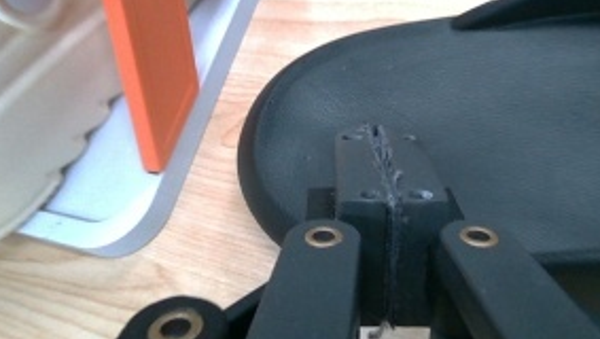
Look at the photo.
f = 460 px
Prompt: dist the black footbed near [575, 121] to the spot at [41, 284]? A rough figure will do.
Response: 0.19 metres

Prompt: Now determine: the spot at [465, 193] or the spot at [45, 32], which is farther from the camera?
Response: the spot at [45, 32]

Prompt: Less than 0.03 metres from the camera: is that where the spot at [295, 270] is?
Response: no

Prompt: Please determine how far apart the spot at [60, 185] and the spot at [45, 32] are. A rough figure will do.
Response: 0.06 metres

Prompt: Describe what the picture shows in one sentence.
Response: A black gripper is positioned over a smooth, rounded black object that looks like a sandal on a light wood-grain surface, with a grey-edged item, a cream ridged object and an orange piece on the left.

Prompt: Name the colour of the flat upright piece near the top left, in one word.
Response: Orange

